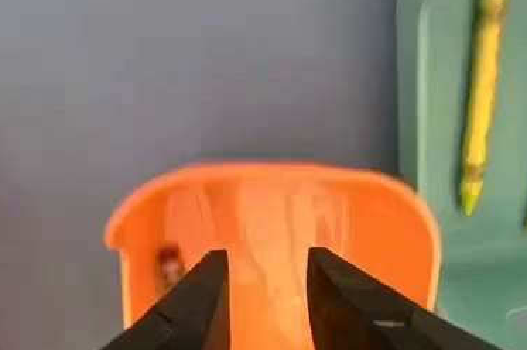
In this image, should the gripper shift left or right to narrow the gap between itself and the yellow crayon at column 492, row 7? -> Right
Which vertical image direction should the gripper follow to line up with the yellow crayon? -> Up
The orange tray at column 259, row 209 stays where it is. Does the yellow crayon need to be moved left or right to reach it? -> Left
